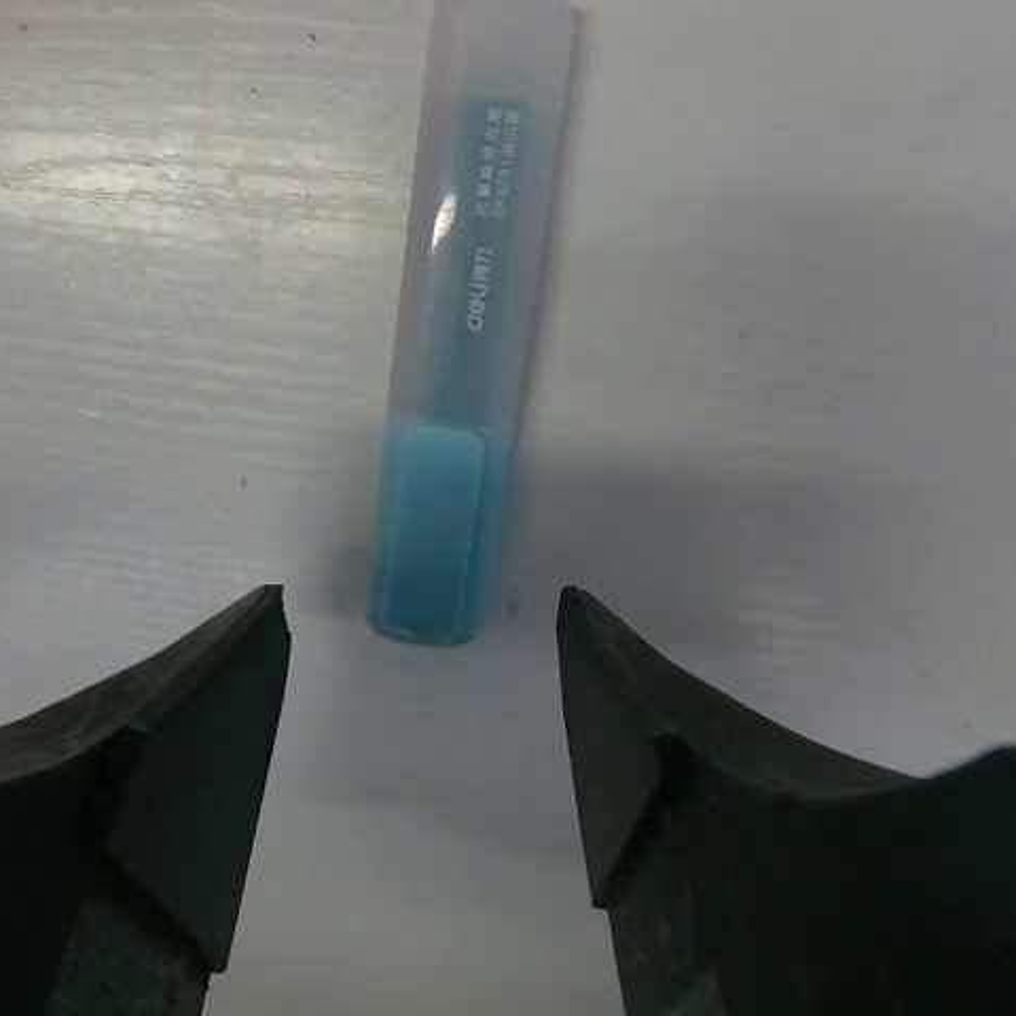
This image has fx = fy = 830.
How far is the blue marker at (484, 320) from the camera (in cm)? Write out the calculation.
True span ≈ 2.5 cm
Edge pixels: (399, 311), (536, 327)
Span in the image = √((536 − 399)² + (327 − 311)²) = 138 px
Distance = focal length × true span / span in the image = 830 × 2.5 / 138 = 15.0 cm
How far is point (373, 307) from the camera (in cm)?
15.5
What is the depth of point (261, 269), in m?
0.154
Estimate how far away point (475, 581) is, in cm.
15.5
